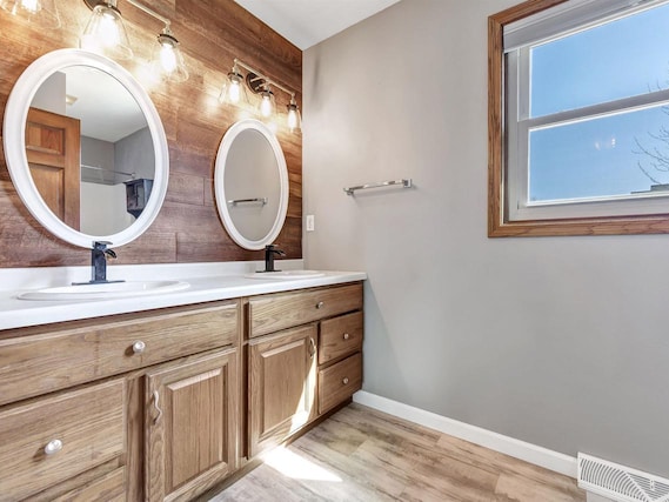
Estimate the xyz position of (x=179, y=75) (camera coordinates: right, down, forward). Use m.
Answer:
(-0.76, -0.87, 1.64)

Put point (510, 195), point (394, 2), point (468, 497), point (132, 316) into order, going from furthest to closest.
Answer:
point (394, 2), point (510, 195), point (468, 497), point (132, 316)

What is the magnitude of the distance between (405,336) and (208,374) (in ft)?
3.45

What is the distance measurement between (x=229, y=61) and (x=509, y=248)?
181 centimetres

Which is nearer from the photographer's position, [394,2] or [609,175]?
[609,175]

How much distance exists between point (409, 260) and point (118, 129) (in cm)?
150

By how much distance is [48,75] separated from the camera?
124 centimetres

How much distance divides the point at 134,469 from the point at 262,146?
1685 millimetres

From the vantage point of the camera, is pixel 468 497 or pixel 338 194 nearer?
pixel 468 497

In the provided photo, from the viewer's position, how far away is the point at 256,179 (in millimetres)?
2002

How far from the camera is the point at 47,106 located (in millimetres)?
1249

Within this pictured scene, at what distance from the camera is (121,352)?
96 centimetres

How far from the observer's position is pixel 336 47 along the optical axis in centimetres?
211

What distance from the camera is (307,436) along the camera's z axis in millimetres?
1649

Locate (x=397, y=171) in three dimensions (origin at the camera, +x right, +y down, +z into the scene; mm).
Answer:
(367, -454, 1825)

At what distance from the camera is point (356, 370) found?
1926mm

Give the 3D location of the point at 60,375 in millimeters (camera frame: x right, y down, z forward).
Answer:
(-685, 313, 845)

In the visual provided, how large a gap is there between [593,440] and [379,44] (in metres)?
2.24

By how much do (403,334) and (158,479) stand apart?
1243 mm

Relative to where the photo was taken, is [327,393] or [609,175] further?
[327,393]

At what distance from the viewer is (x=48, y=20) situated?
1.25 meters

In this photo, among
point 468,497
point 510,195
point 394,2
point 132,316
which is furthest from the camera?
point 394,2

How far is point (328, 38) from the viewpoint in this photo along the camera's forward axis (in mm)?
2151
